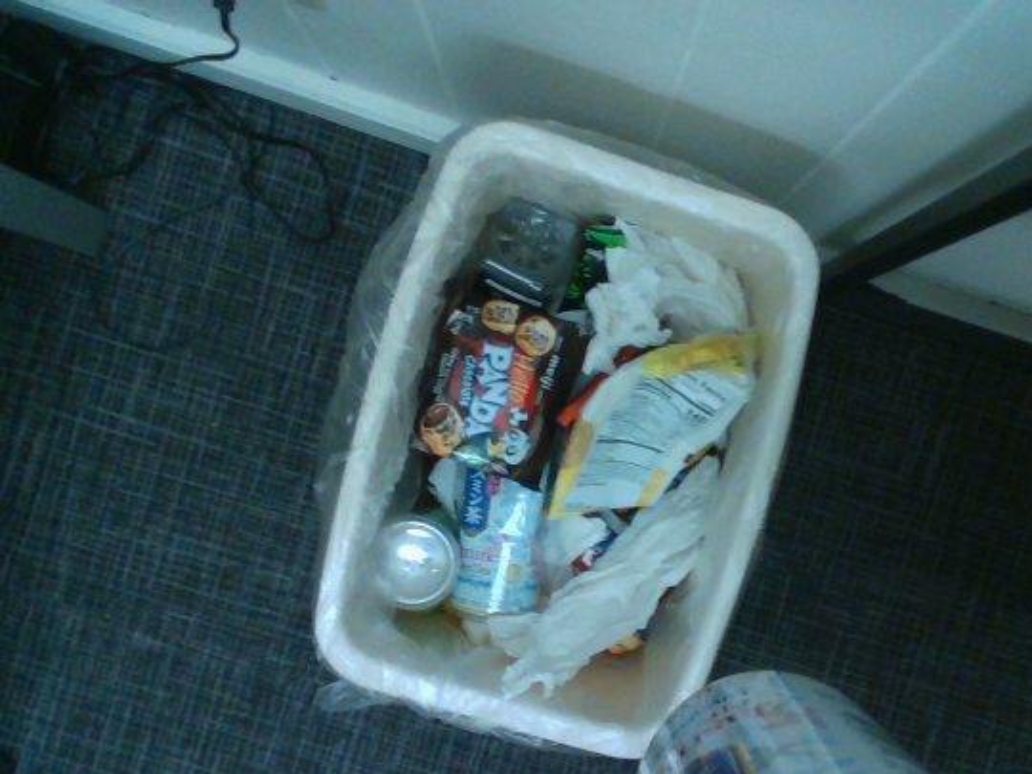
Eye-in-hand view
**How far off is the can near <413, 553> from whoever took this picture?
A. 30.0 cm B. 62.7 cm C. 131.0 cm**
B

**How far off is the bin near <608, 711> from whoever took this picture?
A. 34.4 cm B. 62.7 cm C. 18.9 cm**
B

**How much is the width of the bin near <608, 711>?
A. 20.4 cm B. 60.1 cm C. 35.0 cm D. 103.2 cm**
A

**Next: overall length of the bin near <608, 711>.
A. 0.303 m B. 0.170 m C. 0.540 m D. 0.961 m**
A

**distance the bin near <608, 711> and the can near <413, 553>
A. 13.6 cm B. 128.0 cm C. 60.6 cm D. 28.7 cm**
A

